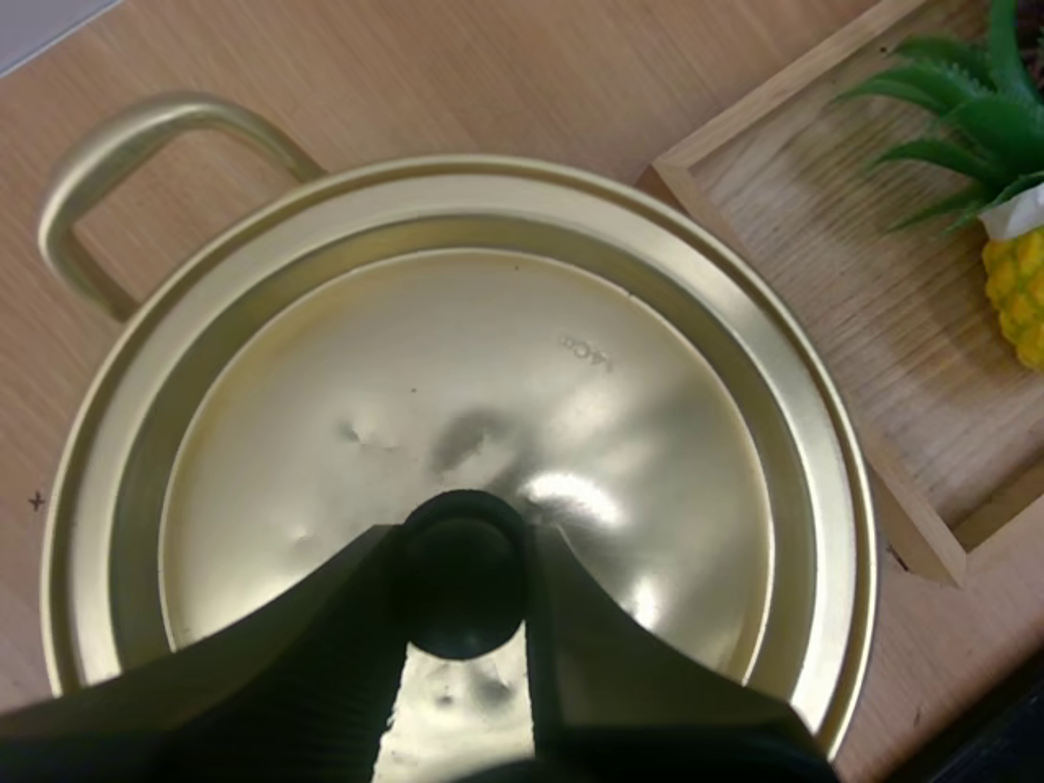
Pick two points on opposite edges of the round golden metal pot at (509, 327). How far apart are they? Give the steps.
True size: about 16.0 cm
Edges: (90, 390), (858, 451)
Size in the image = sqrt((858 - 90)^2 + (451 - 390)^2) = 770 px
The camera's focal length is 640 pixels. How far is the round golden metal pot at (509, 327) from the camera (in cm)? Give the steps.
Depth = focal length * true size / size in the image = 640 * 16.0 / 770 = 13.3 cm
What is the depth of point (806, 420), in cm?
13.8
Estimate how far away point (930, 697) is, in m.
0.21
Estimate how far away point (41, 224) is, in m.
0.12
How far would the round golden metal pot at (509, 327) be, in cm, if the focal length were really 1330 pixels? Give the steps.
Depth = focal length * true size / size in the image = 1330 * 16.0 / 770 = 27.6 cm
